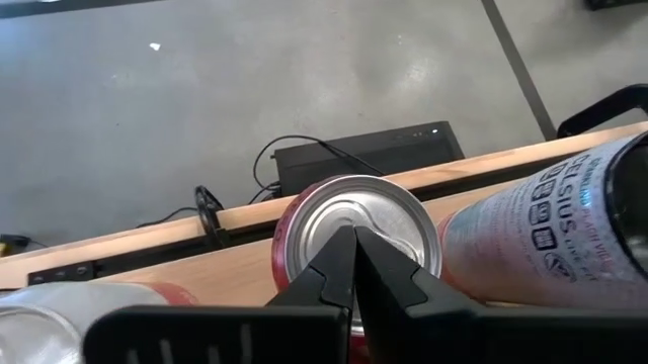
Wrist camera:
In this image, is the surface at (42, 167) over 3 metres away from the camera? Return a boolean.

False

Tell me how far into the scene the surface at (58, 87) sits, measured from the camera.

1.3 metres.

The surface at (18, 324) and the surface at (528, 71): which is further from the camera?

The surface at (528, 71).

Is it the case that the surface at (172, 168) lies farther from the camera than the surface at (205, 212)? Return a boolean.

True

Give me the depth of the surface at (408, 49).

1.5 metres.

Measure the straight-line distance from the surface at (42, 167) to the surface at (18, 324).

1.5 metres.

